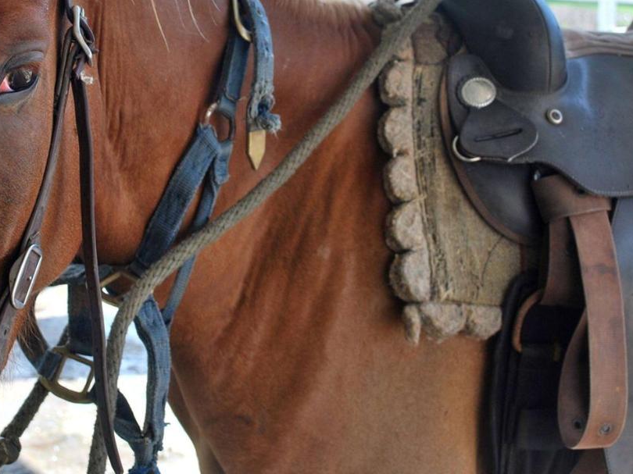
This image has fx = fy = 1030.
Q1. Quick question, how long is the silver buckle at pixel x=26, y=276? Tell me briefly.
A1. It measures roughly 5 centimeters.

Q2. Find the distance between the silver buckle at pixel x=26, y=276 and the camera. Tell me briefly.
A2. It's about 81 centimeters away.

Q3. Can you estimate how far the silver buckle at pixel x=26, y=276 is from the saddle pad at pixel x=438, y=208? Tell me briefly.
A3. I get 39 centimeters.

